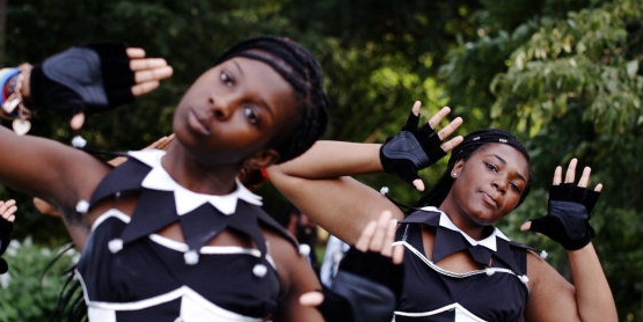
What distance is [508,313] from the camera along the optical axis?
10.3 ft

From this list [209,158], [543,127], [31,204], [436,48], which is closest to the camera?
[209,158]

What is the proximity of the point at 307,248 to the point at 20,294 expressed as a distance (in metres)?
4.45

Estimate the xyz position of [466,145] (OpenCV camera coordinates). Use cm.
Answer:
(64, -7, 349)

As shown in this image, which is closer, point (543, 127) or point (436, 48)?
point (543, 127)

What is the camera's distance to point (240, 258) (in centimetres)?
228

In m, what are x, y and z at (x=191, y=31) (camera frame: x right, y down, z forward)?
(-2.20, -2.19, 13.38)

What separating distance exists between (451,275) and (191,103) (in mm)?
1415

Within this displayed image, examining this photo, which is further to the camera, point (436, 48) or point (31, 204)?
point (436, 48)

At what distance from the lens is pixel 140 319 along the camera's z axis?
2.19 metres

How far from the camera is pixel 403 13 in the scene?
14829mm

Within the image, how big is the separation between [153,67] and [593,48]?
453 centimetres

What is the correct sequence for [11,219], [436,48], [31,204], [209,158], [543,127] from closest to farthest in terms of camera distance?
1. [209,158]
2. [11,219]
3. [543,127]
4. [31,204]
5. [436,48]

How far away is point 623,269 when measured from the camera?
7.80 metres

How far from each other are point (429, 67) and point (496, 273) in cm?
1179

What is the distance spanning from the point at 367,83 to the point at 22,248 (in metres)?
11.1

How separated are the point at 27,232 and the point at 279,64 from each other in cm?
1146

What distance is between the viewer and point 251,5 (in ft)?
51.9

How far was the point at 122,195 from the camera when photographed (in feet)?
7.50

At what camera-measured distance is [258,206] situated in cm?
251

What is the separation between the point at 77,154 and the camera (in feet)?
7.57

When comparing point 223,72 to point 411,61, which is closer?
point 223,72

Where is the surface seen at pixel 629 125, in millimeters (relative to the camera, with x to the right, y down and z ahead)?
(2266, -260, 5799)
